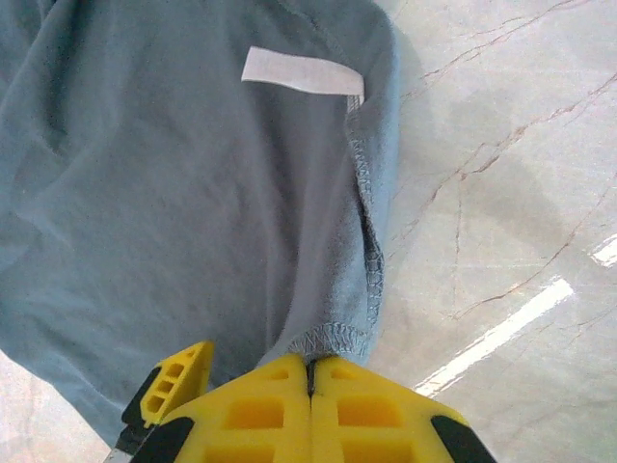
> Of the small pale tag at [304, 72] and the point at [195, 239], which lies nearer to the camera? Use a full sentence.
When the small pale tag at [304, 72] and the point at [195, 239] are compared by distance to the camera, the closer is the small pale tag at [304, 72].
